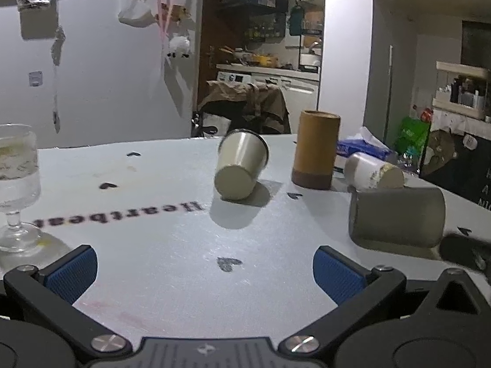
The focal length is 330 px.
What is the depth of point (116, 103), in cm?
123.4
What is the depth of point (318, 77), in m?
2.045
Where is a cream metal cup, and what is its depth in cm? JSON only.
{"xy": [243, 151], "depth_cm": 45.6}
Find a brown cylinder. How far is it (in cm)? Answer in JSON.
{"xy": [319, 127], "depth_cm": 47.5}
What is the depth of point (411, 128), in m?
1.733
